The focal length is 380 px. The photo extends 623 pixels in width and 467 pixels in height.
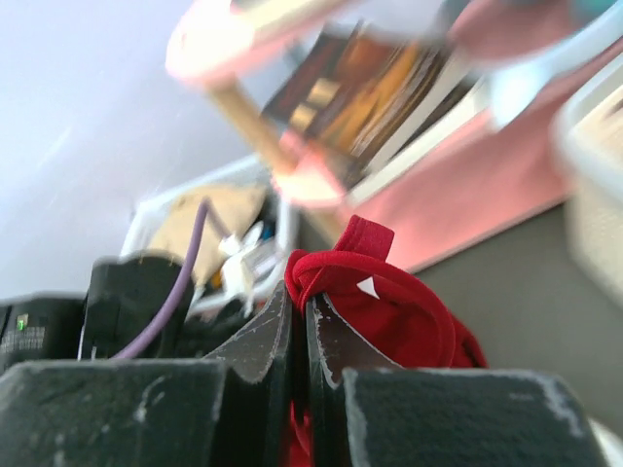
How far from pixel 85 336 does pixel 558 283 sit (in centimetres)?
45.4

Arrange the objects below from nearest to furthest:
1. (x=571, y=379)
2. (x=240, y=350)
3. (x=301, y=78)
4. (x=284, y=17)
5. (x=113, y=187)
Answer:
1. (x=240, y=350)
2. (x=284, y=17)
3. (x=571, y=379)
4. (x=301, y=78)
5. (x=113, y=187)

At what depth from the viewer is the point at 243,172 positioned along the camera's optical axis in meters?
0.67

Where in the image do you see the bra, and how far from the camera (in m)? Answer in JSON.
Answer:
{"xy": [398, 311], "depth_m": 0.152}

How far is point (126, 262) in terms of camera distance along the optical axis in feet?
0.93

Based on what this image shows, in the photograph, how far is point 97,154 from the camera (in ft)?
2.15

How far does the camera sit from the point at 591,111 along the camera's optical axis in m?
0.30

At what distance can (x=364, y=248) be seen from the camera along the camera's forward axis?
134mm

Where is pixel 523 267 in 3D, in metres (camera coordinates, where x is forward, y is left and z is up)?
(0.443, -0.248, -0.035)

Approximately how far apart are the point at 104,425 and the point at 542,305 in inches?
18.54

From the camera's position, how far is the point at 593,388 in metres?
0.36

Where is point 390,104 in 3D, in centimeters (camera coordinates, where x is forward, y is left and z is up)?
(34.7, -7.2, 12.1)

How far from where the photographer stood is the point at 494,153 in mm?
491

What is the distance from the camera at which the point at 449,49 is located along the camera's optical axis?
0.33m

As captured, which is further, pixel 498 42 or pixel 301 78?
pixel 301 78

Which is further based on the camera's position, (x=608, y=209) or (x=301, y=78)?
(x=301, y=78)

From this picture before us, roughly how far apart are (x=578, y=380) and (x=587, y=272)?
4.58 inches

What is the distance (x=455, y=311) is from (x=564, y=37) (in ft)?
0.97
